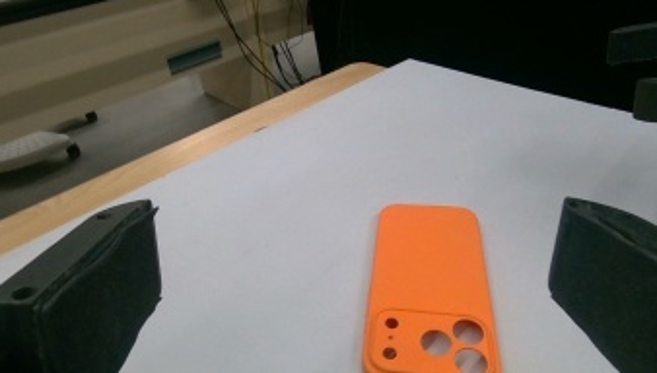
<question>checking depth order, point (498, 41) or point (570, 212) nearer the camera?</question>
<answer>It's point (570, 212).</answer>
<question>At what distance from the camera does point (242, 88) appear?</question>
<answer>Estimated at 1.898 meters.</answer>
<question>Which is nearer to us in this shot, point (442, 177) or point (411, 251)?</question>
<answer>That's point (411, 251).</answer>
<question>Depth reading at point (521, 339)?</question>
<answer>It's 0.256 meters away.</answer>
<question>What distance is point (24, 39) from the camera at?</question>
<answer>Point (24, 39) sits about 1.135 meters away.</answer>
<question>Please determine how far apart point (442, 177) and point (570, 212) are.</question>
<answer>Approximately 0.307 meters.</answer>
